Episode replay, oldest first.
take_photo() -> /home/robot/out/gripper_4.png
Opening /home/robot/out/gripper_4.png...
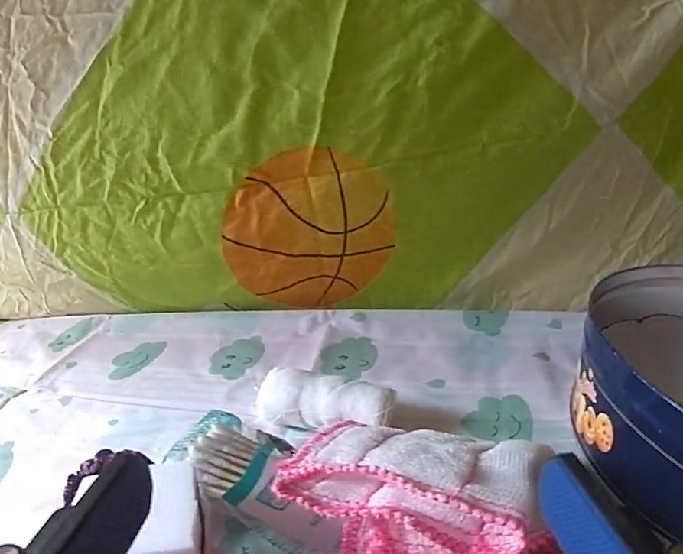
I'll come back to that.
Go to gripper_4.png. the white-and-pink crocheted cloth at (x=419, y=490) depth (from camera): 149mm
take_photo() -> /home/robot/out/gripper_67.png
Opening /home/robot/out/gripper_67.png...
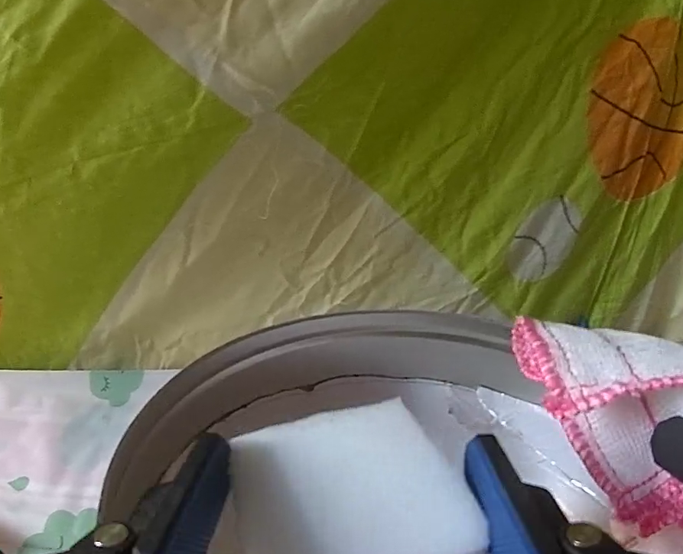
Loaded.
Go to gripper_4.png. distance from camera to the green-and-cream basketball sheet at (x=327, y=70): 325mm
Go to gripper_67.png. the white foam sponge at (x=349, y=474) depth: 110mm
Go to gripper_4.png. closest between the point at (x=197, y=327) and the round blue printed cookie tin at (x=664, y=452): the round blue printed cookie tin at (x=664, y=452)
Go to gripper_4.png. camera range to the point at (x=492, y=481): 163mm
